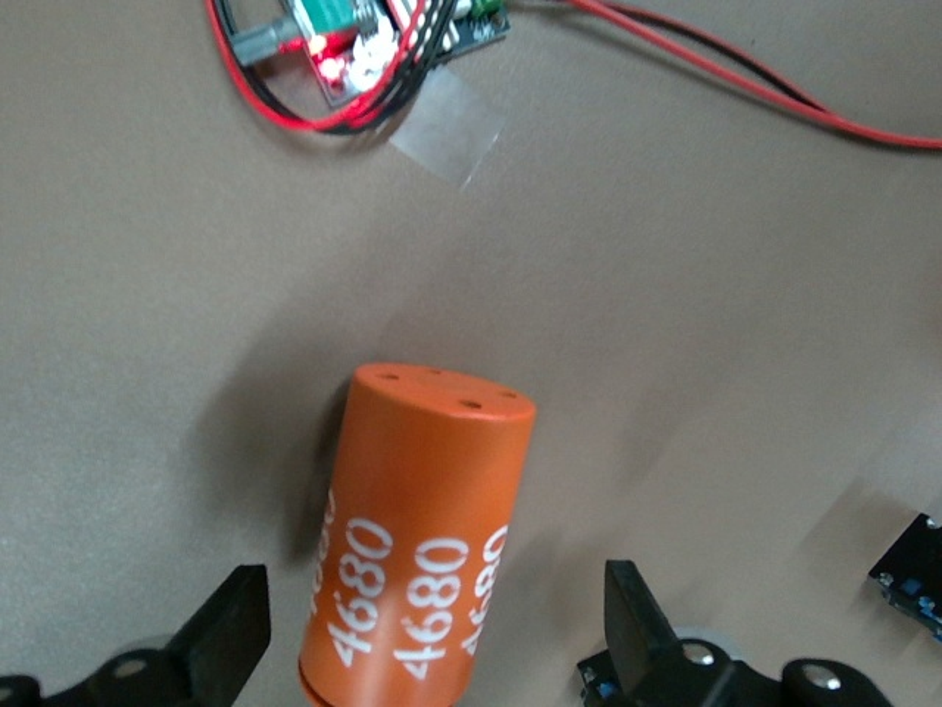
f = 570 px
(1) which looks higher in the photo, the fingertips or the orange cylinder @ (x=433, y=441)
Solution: The orange cylinder @ (x=433, y=441).
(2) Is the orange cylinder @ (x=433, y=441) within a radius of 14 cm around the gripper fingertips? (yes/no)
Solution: Yes.
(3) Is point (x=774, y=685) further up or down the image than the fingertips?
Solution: Down.
